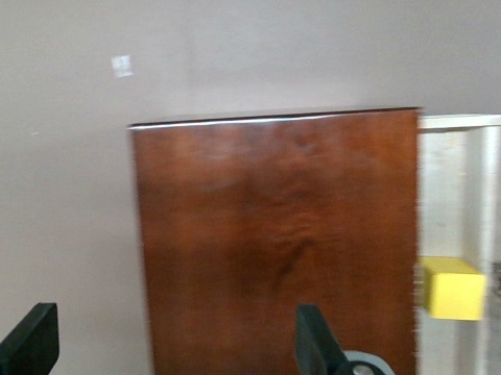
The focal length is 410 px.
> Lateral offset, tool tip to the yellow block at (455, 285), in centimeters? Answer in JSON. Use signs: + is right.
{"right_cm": 26.3}
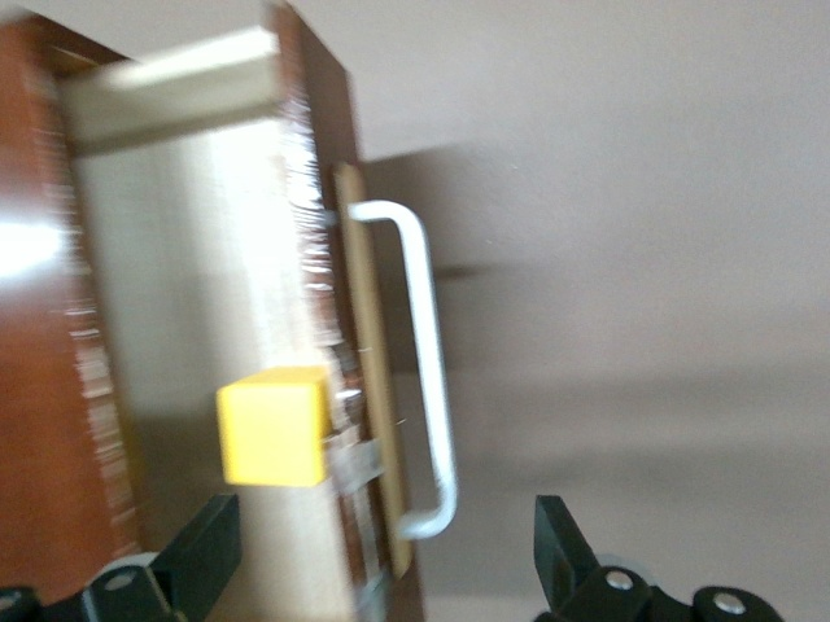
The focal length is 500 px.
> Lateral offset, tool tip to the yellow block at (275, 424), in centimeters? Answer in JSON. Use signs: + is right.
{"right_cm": -5.8}
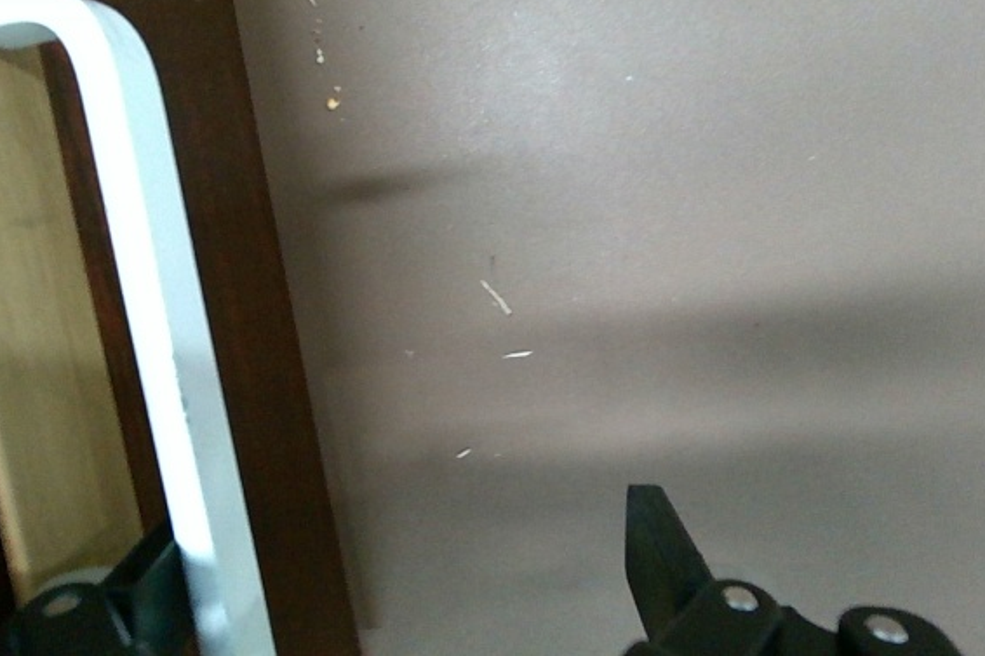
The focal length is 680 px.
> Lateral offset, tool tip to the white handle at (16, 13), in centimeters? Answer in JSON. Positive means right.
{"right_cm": -7.6}
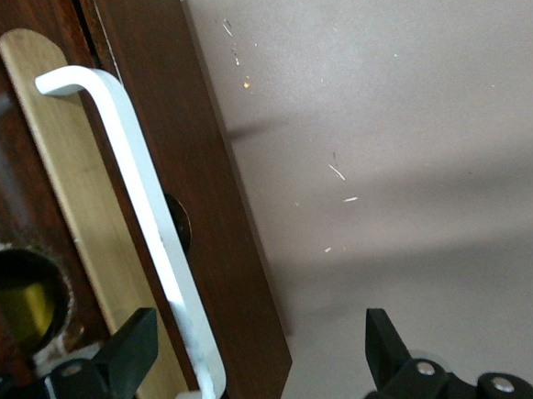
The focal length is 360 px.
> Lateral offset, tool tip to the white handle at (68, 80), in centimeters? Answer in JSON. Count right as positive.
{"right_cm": -7.5}
